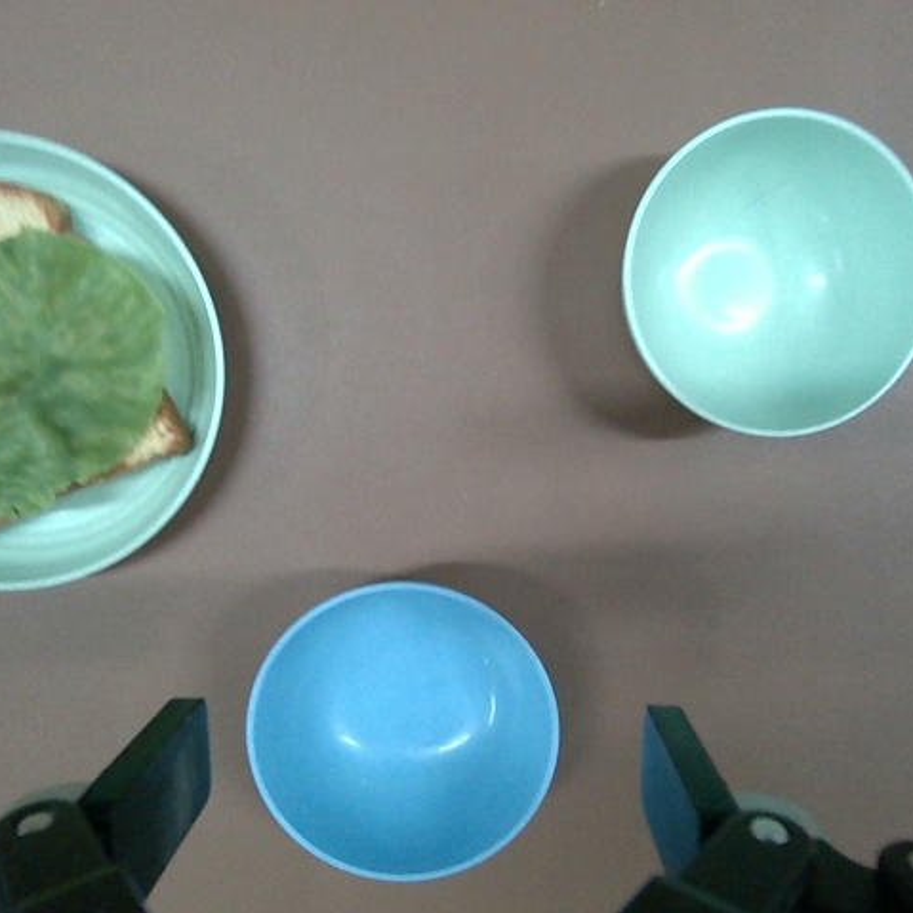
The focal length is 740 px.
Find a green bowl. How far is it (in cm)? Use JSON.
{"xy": [782, 248], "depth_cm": 34.9}
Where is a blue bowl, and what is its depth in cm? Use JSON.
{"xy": [405, 723], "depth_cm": 36.7}
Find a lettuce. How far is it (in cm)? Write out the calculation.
Pixel: (37, 351)
Edge pixels: (13, 237), (51, 503)
Size in the image = √((51 − 13)² + (503 − 237)²) = 269 px
Actual size ≈ 11.5 cm
Distance = focal length × actual size ÷ size in the image = 740 × 11.5 ÷ 269 = 31.6 cm
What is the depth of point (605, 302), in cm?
35.9
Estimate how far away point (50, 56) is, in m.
0.334
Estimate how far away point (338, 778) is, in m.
0.352
